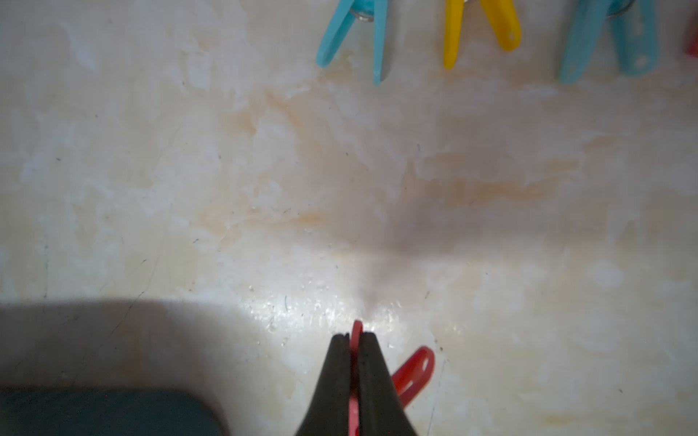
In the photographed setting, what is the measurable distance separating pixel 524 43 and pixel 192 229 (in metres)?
0.194

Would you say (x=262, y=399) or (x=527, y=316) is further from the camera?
(x=262, y=399)

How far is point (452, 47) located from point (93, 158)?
203mm

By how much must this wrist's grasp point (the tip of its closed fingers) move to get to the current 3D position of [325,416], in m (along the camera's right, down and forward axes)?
(-0.006, -0.006, -0.037)

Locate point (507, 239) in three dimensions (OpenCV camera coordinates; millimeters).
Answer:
(82, 12, 127)

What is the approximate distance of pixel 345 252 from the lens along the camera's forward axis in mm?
137

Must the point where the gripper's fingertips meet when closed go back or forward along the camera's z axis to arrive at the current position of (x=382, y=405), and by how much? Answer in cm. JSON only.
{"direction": "back", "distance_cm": 3.4}

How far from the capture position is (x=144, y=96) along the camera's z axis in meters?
0.134

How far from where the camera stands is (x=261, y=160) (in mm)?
133

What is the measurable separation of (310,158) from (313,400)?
0.100m

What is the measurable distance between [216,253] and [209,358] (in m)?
0.068

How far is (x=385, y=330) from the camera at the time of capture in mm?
142

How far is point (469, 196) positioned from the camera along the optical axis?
0.411 ft

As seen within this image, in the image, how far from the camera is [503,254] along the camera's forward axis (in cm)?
12.8

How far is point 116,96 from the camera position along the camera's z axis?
5.33 inches

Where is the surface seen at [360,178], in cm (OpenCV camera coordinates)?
(0.5, -1.8, 13.0)

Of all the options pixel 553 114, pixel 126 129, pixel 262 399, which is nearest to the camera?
pixel 553 114

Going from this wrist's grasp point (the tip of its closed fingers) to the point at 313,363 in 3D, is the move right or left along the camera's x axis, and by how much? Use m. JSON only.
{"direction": "left", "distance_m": 0.023}

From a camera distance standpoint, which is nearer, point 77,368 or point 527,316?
point 527,316

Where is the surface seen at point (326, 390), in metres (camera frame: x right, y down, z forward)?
(-0.006, 0.044, 0.066)

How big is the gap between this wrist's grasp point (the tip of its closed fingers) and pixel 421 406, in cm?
8.9

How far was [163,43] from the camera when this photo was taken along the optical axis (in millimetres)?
128

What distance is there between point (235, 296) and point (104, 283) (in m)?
0.088

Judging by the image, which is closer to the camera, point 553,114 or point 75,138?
point 553,114

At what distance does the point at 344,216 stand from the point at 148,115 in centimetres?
12.1

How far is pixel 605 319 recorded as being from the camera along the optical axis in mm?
129

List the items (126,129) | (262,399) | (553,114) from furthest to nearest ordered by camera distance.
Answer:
(262,399), (126,129), (553,114)
